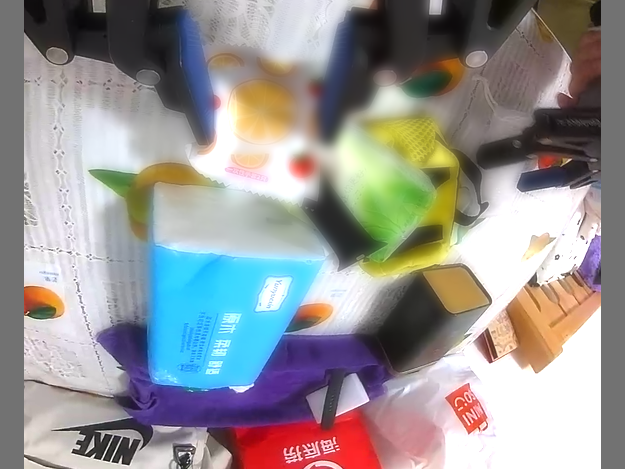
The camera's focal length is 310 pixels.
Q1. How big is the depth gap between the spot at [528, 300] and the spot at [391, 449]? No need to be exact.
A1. 418 millimeters

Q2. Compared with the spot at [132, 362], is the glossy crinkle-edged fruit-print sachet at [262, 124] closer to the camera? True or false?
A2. true

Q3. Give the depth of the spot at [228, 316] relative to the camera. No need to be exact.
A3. 162 millimeters

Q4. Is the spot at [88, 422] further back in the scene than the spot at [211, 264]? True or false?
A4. true

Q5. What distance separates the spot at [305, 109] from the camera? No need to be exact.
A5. 117 millimeters

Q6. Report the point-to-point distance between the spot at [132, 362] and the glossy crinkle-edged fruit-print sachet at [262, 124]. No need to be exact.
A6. 234 millimeters

